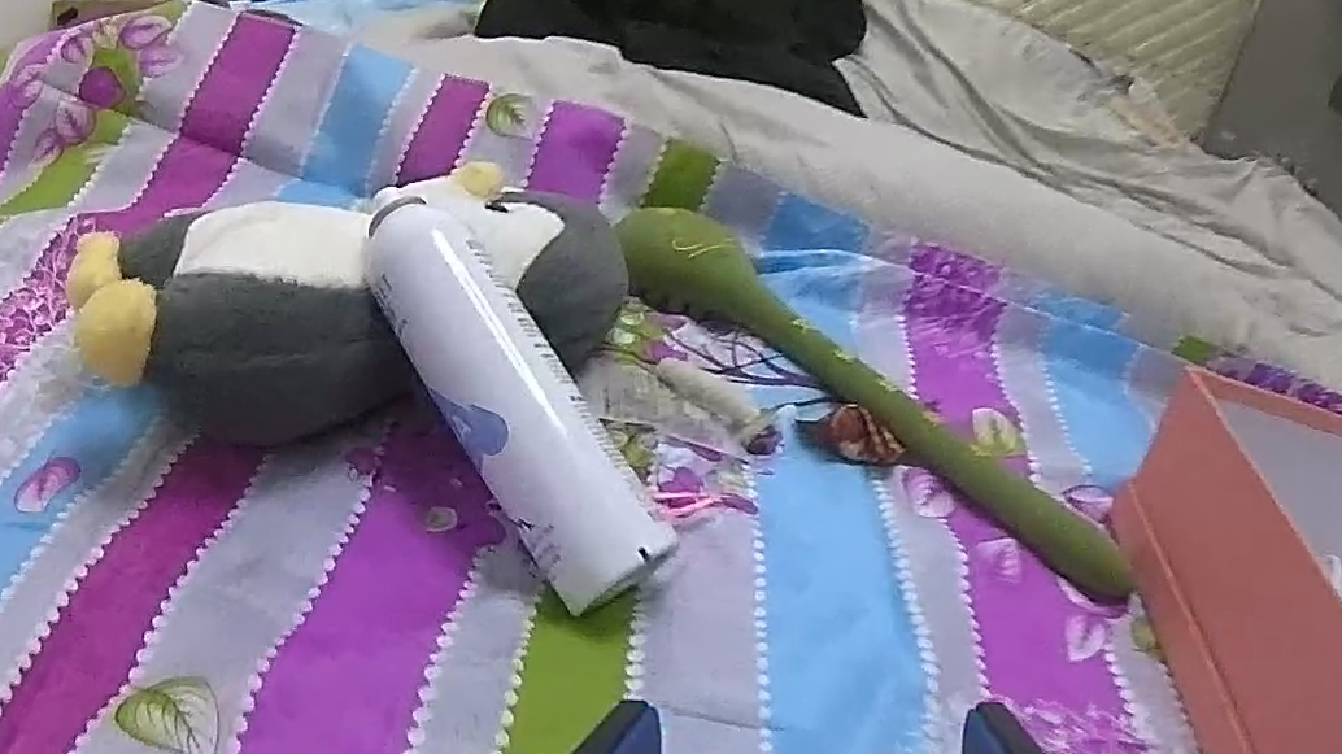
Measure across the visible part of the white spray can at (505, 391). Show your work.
Physical size ≈ 6.2 cm
Opposite edges: (448, 425), (559, 360)
Size in pixels = sqrt((559 - 448)^2 + (425 - 360)^2) = 129 px
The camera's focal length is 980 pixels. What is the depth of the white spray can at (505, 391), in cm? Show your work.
Depth = focal length * physical size / size in pixels = 980 * 6.2 / 129 = 47.1 cm
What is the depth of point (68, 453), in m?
0.409
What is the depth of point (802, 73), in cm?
107.9
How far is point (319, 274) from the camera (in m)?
0.438
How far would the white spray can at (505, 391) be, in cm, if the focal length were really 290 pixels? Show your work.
Depth = focal length * physical size / size in pixels = 290 * 6.2 / 129 = 13.9 cm
